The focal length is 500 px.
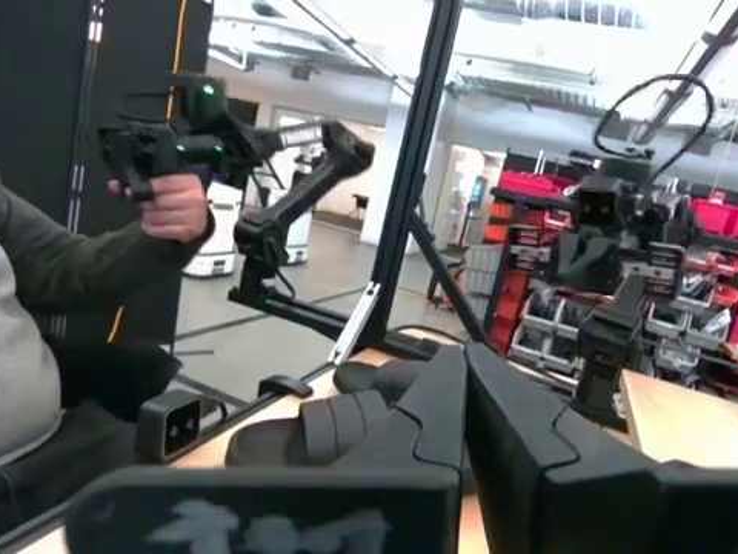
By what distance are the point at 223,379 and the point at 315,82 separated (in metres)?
3.308

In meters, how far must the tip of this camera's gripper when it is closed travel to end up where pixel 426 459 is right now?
0.051

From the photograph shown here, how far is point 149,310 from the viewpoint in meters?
2.321

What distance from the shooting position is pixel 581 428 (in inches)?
2.53

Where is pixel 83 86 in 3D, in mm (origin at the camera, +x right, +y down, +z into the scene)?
(-1055, -707, 1940)

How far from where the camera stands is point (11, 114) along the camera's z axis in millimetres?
1820

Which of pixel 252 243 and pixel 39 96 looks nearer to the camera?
pixel 252 243

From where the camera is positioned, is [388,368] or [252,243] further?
[252,243]

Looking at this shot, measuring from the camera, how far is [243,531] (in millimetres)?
36

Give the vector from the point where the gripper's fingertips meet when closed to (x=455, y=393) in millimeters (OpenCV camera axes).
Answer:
(-6, 0, -30)

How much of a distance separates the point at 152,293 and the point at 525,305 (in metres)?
1.684

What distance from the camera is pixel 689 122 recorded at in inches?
143.82

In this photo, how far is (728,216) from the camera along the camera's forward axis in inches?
71.25

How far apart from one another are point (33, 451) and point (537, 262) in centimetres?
63.6

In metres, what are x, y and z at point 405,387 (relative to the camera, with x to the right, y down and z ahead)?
(0.042, 0.125, 0.563)

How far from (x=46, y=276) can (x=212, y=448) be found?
36.9 centimetres

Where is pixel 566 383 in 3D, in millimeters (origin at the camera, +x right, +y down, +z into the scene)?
(310, 168, 753)

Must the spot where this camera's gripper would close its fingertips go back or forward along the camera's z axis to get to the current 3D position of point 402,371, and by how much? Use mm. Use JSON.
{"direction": "forward", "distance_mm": 474}

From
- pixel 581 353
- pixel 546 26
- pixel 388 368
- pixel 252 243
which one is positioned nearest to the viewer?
pixel 388 368

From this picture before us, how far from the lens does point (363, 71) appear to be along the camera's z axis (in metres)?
4.563

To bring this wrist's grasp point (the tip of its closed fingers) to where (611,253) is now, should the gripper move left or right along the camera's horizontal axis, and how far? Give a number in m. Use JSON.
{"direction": "right", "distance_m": 0.223}

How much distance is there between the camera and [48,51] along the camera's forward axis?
72.69 inches

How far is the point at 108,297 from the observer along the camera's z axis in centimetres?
66.4

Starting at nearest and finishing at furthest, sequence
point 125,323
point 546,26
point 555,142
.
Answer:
1. point 125,323
2. point 546,26
3. point 555,142

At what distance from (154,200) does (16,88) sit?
170.6 centimetres

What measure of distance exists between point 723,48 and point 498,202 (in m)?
1.403

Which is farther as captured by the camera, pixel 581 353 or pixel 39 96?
pixel 39 96
